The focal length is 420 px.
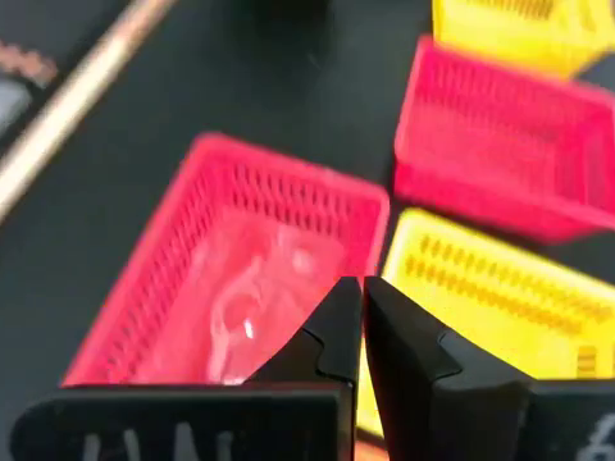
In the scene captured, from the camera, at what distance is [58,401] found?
0.035 m

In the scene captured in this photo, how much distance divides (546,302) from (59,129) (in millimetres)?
333

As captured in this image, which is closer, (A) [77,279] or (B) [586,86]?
(A) [77,279]

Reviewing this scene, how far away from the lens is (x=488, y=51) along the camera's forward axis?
361 mm

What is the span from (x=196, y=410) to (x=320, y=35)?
0.380 m

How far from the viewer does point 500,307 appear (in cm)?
25.9

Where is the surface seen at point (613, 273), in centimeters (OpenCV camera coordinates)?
(22.0, 3.1, 28.7)

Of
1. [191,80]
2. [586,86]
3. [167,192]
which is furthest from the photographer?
[586,86]

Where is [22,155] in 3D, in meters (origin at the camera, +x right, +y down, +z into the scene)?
(-0.185, -0.049, 0.279)

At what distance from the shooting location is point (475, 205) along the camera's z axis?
0.277 m

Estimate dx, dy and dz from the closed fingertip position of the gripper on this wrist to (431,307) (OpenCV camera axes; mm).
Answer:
(61, 30, 150)

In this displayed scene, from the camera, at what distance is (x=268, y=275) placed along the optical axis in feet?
0.848

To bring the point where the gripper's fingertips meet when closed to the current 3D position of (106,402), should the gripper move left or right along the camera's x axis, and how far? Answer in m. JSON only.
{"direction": "left", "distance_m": 0.033}

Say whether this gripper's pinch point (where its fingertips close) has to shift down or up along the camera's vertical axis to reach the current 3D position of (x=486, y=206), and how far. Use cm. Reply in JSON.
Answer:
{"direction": "up", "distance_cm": 3.4}

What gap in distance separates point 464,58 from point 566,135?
106mm

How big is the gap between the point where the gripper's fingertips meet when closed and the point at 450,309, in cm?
17.1

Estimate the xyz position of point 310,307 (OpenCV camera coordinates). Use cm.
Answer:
(0.2, 4.7, 25.2)

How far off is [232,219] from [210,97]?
109mm

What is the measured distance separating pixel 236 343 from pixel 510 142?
10.27 inches

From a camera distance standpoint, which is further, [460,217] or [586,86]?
[586,86]

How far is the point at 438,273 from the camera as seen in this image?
9.97 inches

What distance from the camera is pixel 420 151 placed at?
12.34 inches

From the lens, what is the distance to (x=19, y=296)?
0.793ft

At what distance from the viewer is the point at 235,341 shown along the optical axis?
0.239m

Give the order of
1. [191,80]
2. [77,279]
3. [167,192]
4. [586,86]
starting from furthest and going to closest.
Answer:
[586,86] → [191,80] → [167,192] → [77,279]

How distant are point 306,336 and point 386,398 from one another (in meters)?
0.025

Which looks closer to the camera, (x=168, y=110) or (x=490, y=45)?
(x=168, y=110)
